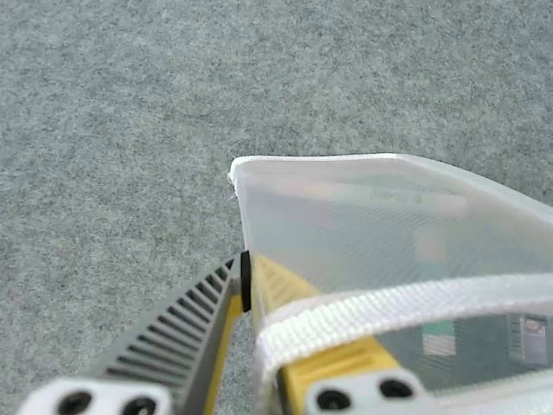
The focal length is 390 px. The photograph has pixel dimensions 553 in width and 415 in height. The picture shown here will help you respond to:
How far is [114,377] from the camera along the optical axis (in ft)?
0.26

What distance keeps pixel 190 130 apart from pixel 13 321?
172 mm

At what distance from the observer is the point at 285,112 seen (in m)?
0.29

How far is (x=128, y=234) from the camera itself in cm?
27.1

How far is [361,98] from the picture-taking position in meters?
0.30

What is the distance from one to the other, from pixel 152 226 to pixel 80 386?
0.684 ft

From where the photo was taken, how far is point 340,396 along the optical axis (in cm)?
7.1

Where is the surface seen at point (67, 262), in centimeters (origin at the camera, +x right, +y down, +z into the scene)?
(-13.4, 3.9, 26.6)

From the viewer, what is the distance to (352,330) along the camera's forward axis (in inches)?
3.45

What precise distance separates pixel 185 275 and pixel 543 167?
0.895 feet

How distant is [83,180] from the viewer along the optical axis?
279 millimetres

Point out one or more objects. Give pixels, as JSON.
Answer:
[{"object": "clear pouch", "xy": [372, 216]}]

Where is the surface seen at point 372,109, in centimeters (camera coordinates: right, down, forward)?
(8.0, -7.2, 29.8)

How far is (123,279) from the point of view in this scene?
26.4 cm

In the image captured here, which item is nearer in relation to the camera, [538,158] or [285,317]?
[285,317]

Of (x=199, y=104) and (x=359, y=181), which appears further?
(x=199, y=104)

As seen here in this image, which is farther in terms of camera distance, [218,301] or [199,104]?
[199,104]

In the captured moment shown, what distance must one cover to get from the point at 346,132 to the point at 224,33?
12.4cm
